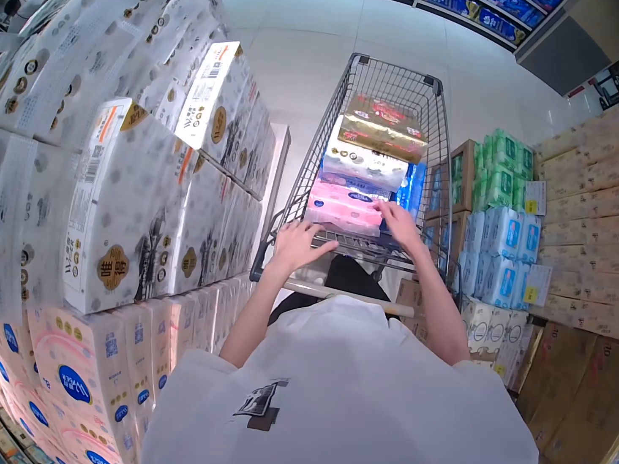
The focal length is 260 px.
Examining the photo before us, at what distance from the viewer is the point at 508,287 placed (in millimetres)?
700

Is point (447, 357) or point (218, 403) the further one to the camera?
point (447, 357)

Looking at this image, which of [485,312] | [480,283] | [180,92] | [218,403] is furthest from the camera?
[480,283]

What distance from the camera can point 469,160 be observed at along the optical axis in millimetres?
1017

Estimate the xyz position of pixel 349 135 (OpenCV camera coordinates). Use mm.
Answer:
(119, -286, 727)

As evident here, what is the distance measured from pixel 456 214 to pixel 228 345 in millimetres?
1092

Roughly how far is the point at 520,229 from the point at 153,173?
1.10 metres

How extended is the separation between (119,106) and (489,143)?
4.118 feet

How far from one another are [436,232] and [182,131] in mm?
1272

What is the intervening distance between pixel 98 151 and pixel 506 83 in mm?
2734

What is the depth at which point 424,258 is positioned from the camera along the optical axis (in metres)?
0.50

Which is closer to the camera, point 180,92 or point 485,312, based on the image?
point 180,92

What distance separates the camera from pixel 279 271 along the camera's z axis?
0.51 m

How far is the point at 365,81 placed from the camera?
3.014ft

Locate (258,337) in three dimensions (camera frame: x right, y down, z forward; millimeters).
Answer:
(-92, 189, 433)

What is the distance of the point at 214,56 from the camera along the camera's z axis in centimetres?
56.4

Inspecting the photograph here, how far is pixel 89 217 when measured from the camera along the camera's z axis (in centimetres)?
27.5

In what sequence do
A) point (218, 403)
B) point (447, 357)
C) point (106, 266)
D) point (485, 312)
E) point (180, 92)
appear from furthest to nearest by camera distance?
1. point (485, 312)
2. point (180, 92)
3. point (447, 357)
4. point (106, 266)
5. point (218, 403)

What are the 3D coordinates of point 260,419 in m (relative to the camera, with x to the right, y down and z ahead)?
(-0.052, 0.196, 0.218)

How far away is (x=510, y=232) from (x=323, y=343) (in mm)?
788

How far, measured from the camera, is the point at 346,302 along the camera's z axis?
19.60 inches

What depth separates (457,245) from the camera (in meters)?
1.02

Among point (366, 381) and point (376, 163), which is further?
point (376, 163)
